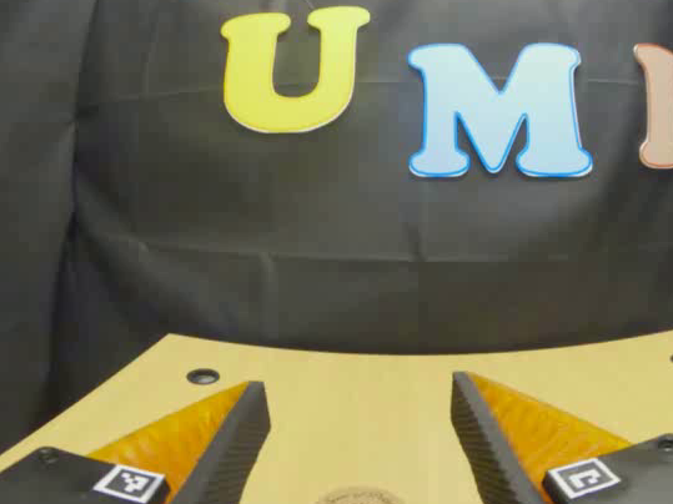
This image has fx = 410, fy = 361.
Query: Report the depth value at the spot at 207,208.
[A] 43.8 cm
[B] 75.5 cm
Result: B
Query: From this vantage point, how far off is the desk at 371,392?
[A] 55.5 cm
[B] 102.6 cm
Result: A
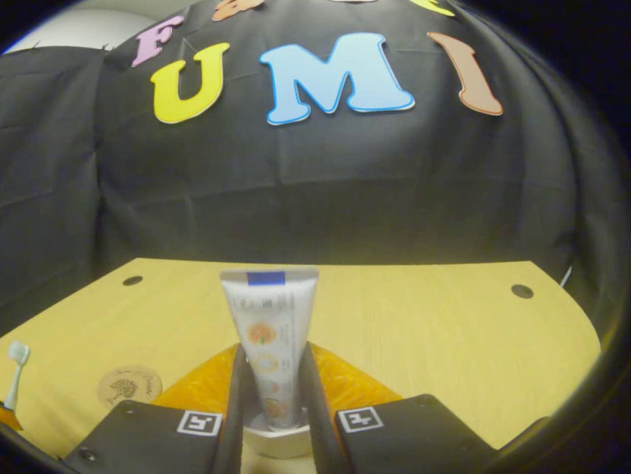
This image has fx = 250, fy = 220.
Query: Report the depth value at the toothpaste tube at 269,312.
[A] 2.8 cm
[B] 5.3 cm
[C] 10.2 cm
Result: C
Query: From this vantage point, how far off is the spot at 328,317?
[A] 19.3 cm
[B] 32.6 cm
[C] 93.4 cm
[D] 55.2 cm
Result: B
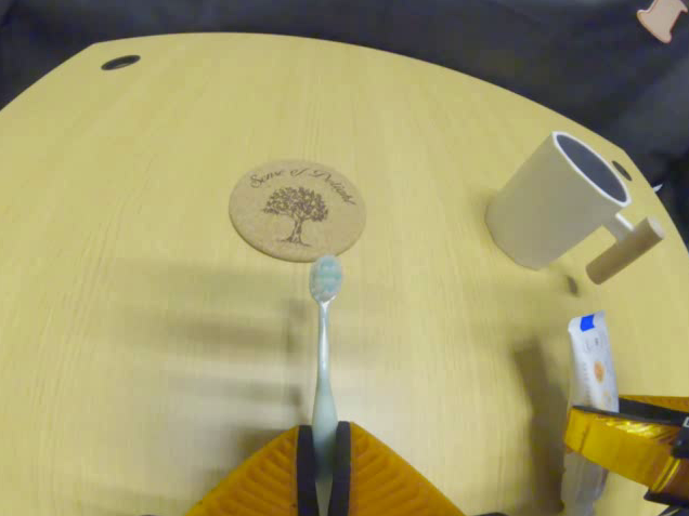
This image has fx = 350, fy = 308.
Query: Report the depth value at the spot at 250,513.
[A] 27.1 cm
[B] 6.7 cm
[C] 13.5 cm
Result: B
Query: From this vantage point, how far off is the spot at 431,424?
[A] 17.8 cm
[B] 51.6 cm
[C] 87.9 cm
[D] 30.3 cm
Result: A
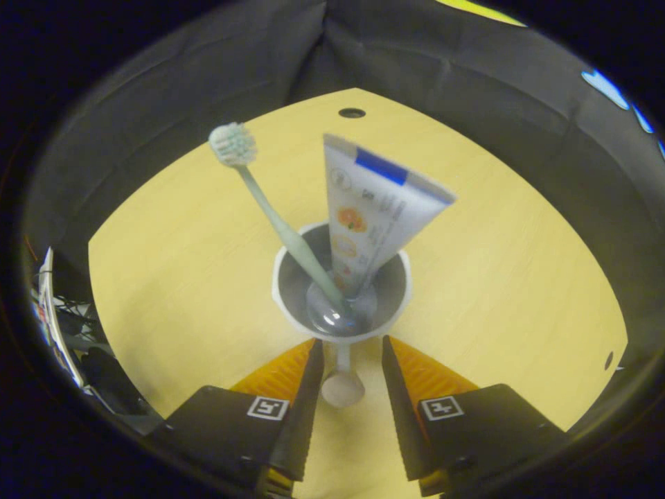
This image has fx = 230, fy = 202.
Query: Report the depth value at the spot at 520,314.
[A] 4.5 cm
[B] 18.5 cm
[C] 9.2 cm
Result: B
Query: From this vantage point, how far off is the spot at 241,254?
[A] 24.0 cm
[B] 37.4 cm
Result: A
